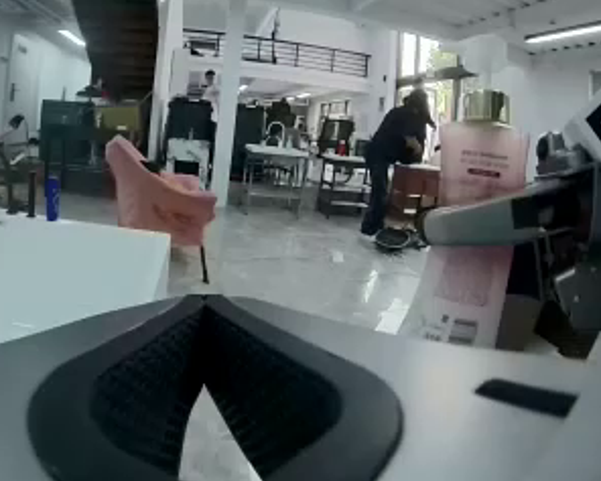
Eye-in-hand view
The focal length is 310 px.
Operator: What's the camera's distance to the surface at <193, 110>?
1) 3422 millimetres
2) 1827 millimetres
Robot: 1
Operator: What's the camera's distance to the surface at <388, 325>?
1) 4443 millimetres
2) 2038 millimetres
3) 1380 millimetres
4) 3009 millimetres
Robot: 2
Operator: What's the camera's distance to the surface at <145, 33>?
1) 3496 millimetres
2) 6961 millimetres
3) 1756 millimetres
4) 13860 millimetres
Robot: 1
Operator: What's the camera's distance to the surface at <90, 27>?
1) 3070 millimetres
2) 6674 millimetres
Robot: 1
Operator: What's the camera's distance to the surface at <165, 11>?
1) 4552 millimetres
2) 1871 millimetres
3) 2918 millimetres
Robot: 3
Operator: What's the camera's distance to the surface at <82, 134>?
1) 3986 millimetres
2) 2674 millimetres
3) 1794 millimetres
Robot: 2
